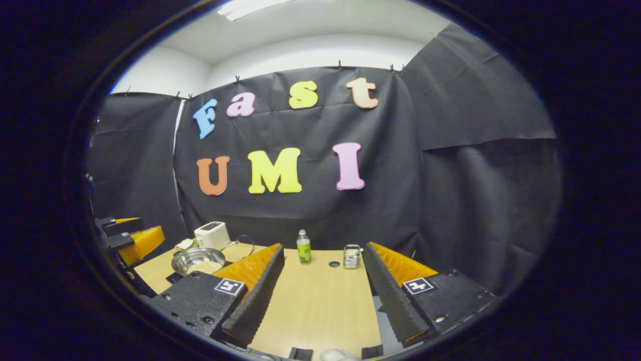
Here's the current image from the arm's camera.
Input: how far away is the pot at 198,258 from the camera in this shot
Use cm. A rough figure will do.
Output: ~54 cm
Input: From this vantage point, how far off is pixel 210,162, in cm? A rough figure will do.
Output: ~96 cm
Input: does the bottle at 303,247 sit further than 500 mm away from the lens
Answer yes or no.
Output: yes
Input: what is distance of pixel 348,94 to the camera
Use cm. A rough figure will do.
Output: ~90 cm
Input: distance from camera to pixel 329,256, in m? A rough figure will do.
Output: ~0.76 m
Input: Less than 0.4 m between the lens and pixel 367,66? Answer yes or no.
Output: no
